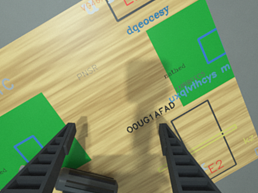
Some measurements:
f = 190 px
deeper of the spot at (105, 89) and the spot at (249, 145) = the spot at (249, 145)
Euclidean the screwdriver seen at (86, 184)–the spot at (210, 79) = 18 centimetres
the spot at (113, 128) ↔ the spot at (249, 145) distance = 18 centimetres
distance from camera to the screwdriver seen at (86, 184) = 21 centimetres
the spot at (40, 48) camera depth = 19 centimetres
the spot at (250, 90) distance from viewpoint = 23 centimetres
